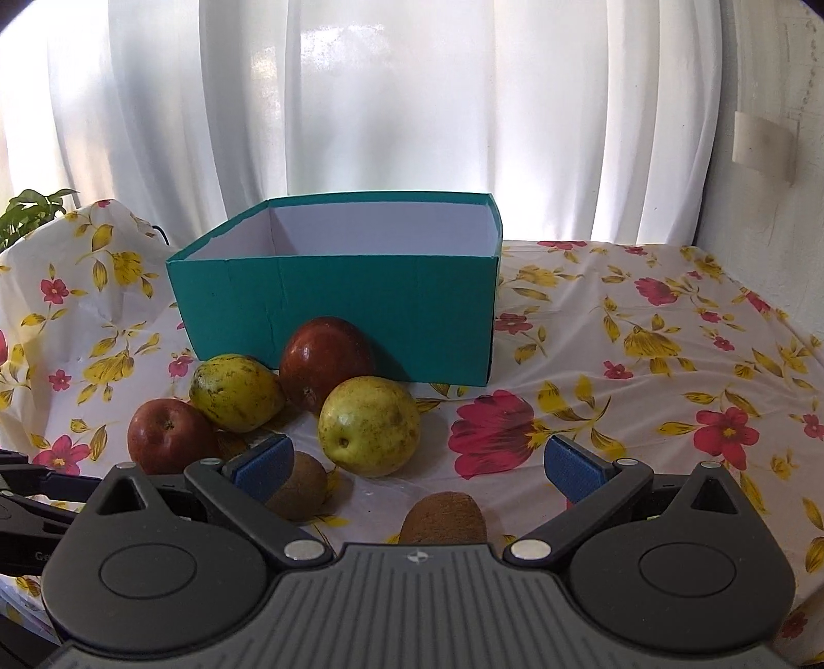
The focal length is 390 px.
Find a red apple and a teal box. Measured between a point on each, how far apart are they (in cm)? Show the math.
Red apple: at (327, 351), depth ≈ 25.5 cm
Teal box: at (405, 265), depth ≈ 25.9 cm
Gap across the image ≈ 7.8 cm
Depth gap = 25.9 − 25.5 = 0.4 cm
Distance = √(gap across the image² + depth gap²) = √(7.8² + 0.4²) = 7.8 cm
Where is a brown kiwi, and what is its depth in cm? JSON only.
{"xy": [442, 518], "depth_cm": 17.7}
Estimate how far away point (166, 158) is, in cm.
49.1
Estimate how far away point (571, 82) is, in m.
0.43
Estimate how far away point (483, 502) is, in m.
0.22
